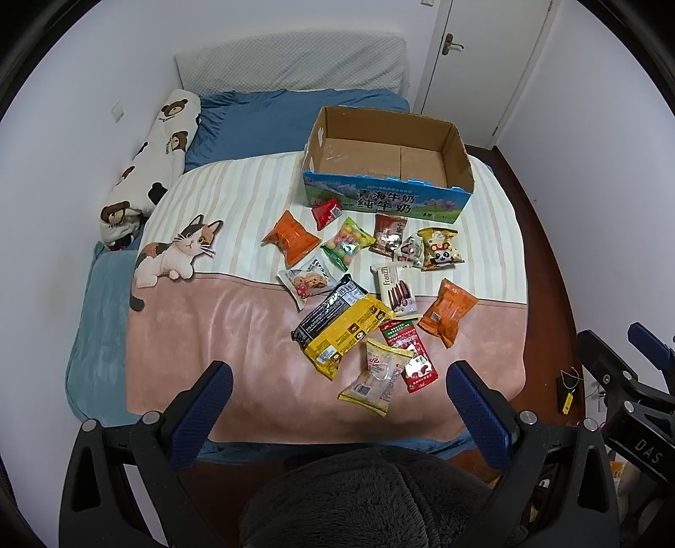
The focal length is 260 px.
Q1. Looking at this photo, what's the depth of the spot at pixel [309, 79]? Reply in plain English.
A1. Roughly 1.259 m from the viewpoint.

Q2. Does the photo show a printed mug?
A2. nope

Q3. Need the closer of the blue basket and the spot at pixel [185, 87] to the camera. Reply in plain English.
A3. I can't find the blue basket in this picture.

Q4. Do you have the blanket in sight?
A4. yep

Q5. Measure the straight-line distance from the spot at pixel [467, 137] to the spot at pixel [359, 285]. Reply in plain English.
A5. About 2.217 m.

Q6. How far off is the small red packet at [326, 212] from whoever took this picture? Reply in plain English.
A6. 0.487 m or so.

